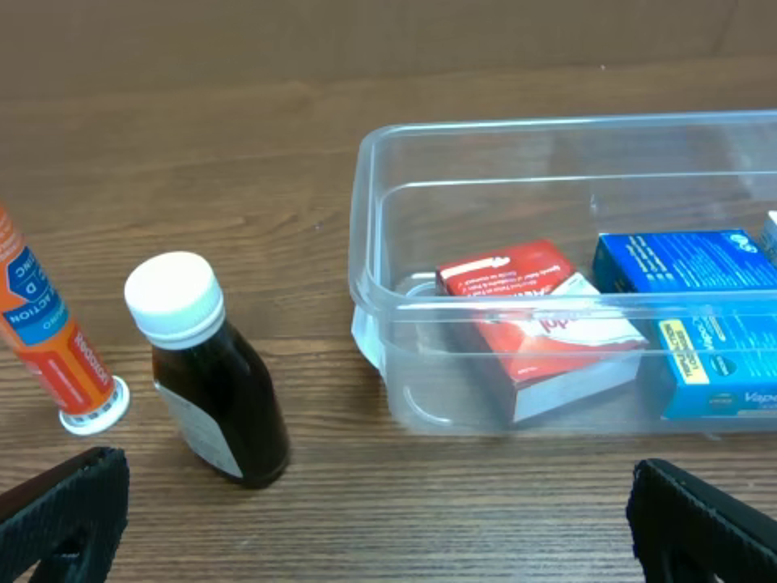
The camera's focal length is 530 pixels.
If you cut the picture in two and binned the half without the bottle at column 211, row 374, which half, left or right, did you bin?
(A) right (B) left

(A)

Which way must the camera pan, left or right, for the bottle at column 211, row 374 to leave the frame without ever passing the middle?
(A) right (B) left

(A)

